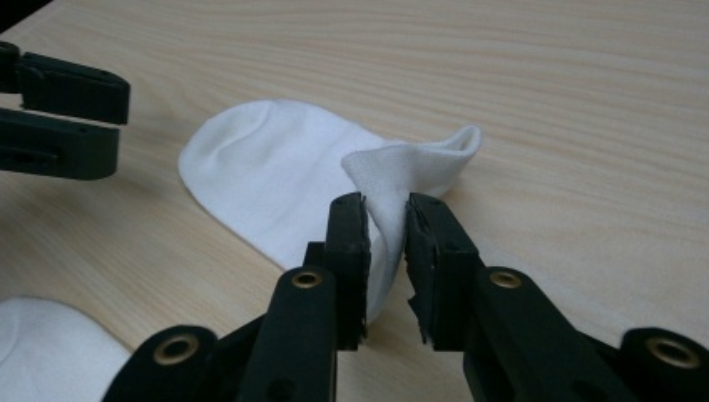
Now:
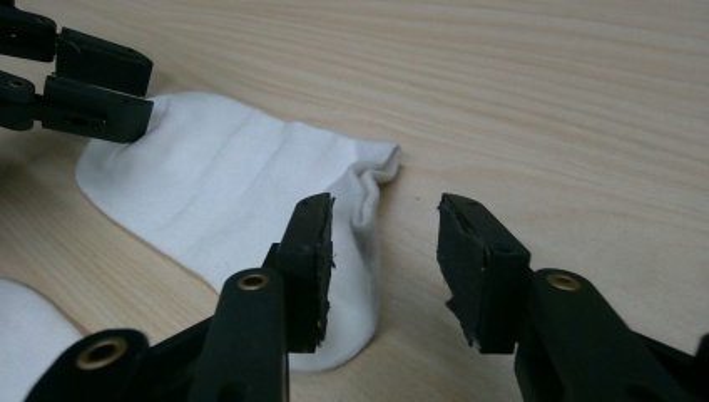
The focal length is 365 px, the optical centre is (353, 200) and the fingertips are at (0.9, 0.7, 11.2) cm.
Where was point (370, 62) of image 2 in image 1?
[394, 91]
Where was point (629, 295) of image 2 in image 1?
[658, 306]
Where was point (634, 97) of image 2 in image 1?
[645, 123]
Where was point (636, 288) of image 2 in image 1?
[663, 300]
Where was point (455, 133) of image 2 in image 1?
[481, 156]
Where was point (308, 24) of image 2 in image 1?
[331, 55]
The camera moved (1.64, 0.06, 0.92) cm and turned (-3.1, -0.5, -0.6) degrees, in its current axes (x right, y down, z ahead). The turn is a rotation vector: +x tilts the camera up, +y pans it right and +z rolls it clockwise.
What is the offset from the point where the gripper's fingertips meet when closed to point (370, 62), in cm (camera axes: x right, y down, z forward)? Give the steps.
Same point in image 1: (394, 91)
Lens distortion: small
Without the rotation = (394, 91) rotated by (3.1, 0.5, 0.6) degrees = (399, 69)
Shift in x = 399 - 370 = 29 px
Pixels from centre = 399 - 353 = 46 px
Depth = (focal length * move right - pixels from centre * move ahead) / shift = (365 * 1.64 - 46 * 0.92) / 29 = (598.6 - 42.32) / 29 = 556.28 / 29 = 19.2 cm
Right of the camera = (x - centre x) * depth / focal length = (370 - 353) * 19.2 / 365 = 0.9 cm
Down from the camera = (y - centre y) * depth / focal length = (62 - 200) * 19.2 / 365 = -7.3 cm
From the fingertips = (right, down, depth) - fingertips = (0.9, -7.3, 19.2) - (0.9, 0.7, 11.2) = (0.0, -8.0, 8.0) cm
Between the fingers? no
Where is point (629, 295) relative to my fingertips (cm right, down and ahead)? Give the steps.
Same point in image 1: (658, 306)
Lens distortion: small
Without the rotation = (658, 306) rotated by (3.1, 0.5, 0.6) degrees = (658, 289)
Shift in x = 658 - 629 = 29 px
Pixels from centre = 658 - 353 = 305 px
Depth = (focal length * move right - pixels from centre * move ahead) / shift = (365 * 1.64 - 305 * 0.92) / 29 = (598.6 - 280.6) / 29 = 318 / 29 = 11.0 cm
Right of the camera = (x - centre x) * depth / focal length = (629 - 353) * 11.0 / 365 = 8.3 cm
Down from the camera = (y - centre y) * depth / focal length = (295 - 200) * 11.0 / 365 = 2.9 cm
From the fingertips = (right, down, depth) - fingertips = (8.3, 2.9, 11.0) - (0.9, 0.7, 11.2) = (7.4, 2.2, -0.2) cm
Between the fingers? no
